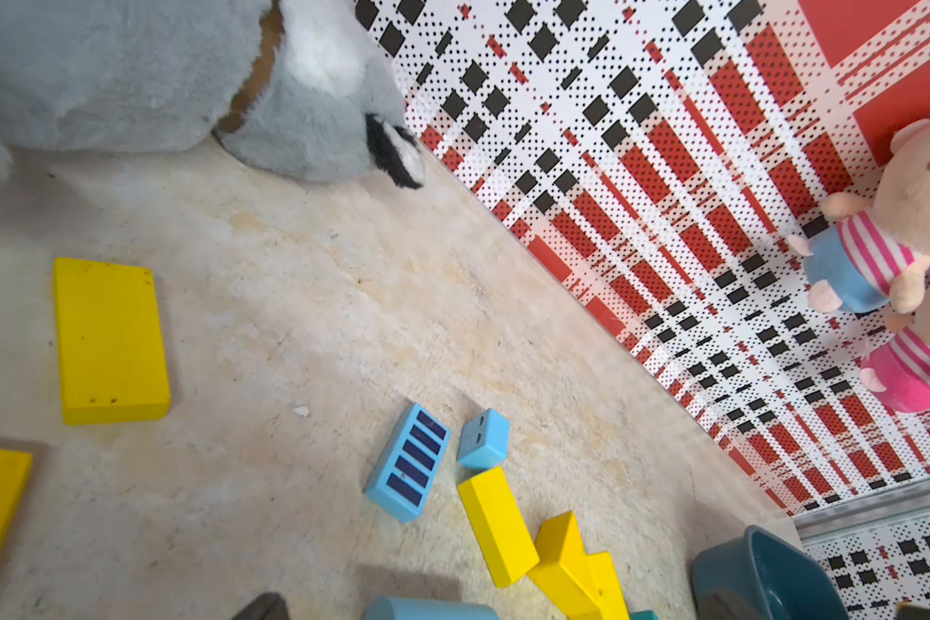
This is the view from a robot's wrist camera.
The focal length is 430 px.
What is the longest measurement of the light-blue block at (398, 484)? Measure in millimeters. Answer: roughly 58 millimeters
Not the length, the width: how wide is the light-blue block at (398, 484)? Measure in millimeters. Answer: roughly 31 millimeters
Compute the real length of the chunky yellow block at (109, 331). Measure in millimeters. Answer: roughly 63 millimeters
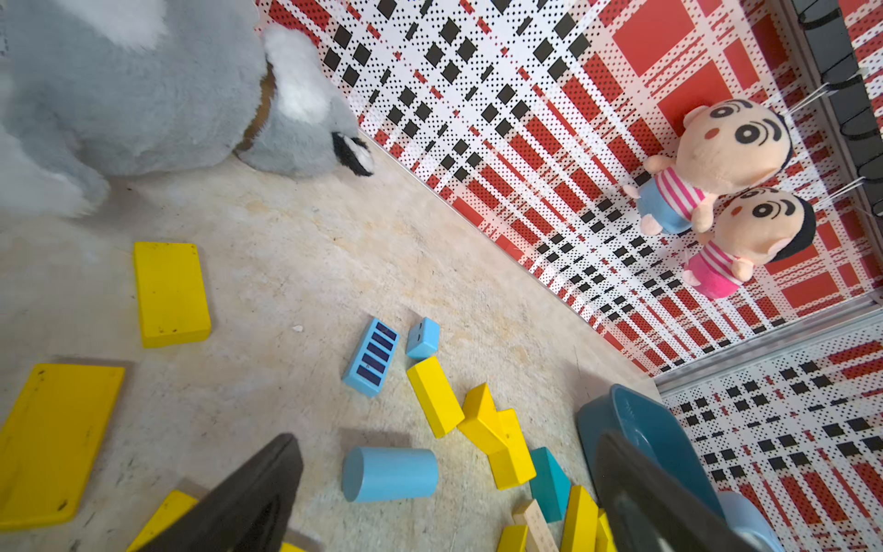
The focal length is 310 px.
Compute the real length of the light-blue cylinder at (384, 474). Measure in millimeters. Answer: roughly 65 millimeters
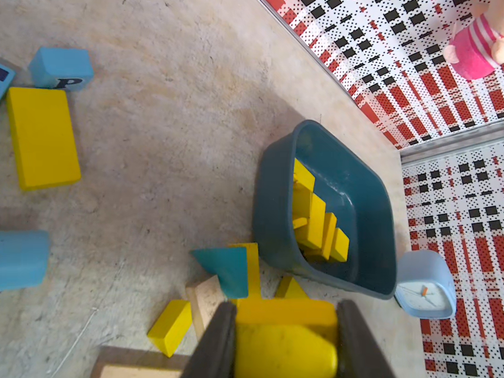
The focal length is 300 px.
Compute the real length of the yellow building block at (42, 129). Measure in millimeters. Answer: roughly 62 millimeters
